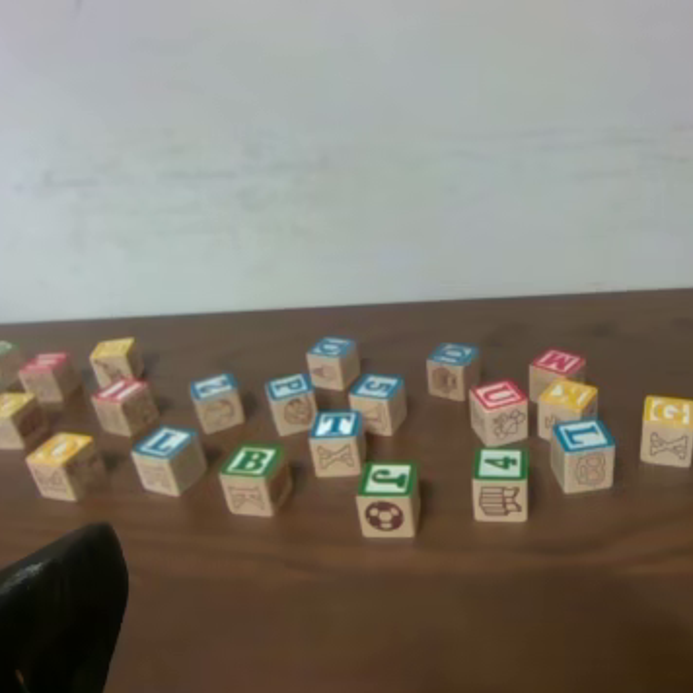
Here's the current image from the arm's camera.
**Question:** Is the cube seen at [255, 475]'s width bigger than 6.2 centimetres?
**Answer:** no

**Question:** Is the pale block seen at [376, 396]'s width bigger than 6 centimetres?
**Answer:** no

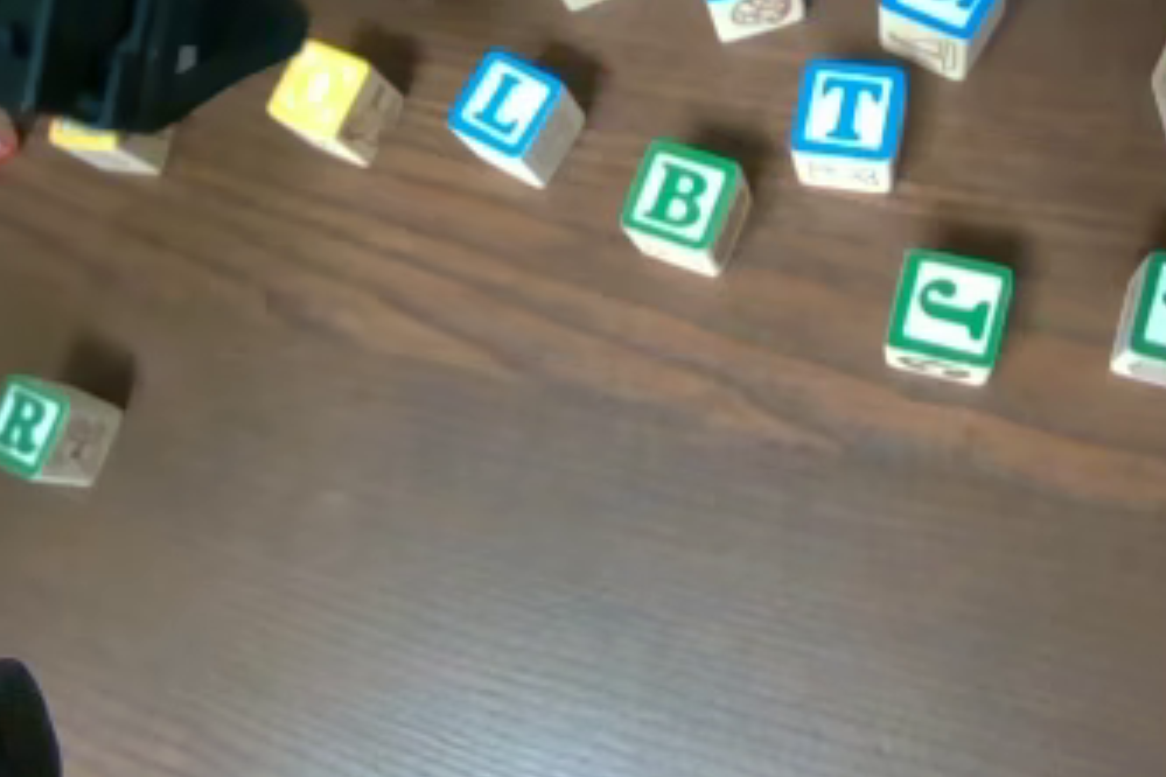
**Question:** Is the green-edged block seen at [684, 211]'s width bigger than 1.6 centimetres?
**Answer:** yes

